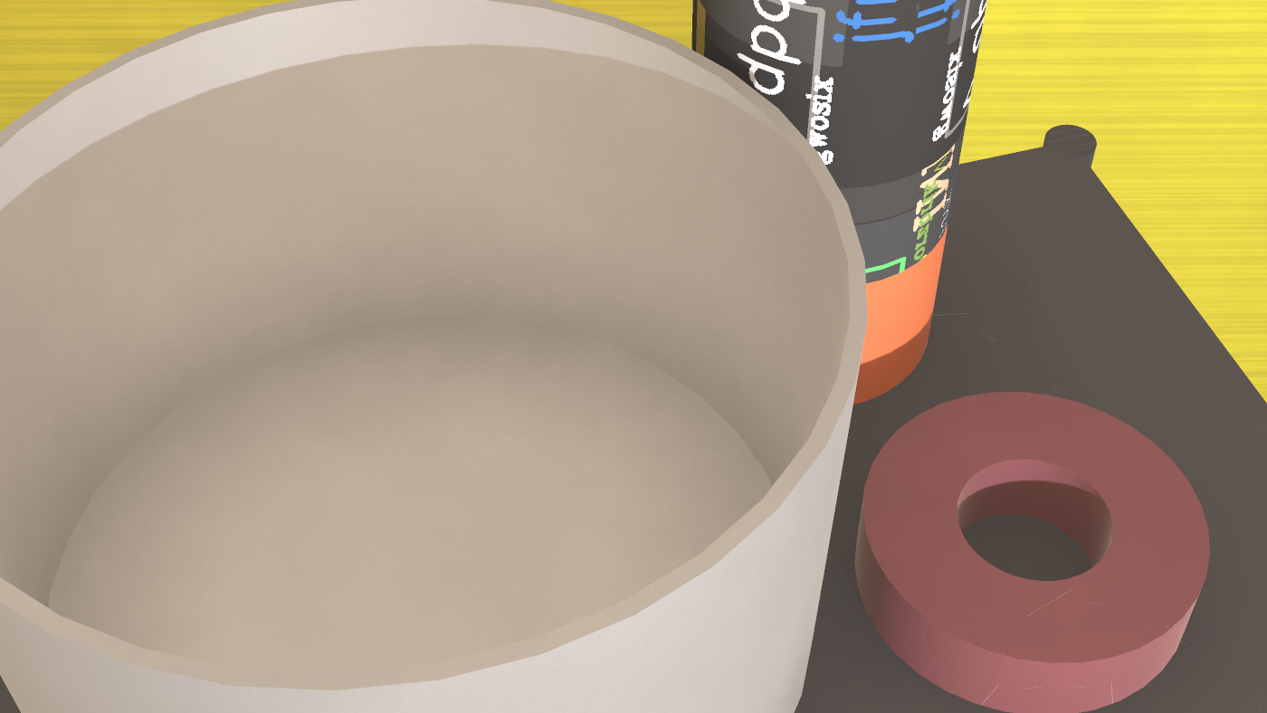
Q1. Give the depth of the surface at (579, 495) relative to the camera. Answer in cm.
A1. approximately 38 cm

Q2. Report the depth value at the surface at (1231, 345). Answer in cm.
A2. approximately 92 cm

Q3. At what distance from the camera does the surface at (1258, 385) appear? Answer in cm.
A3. approximately 94 cm

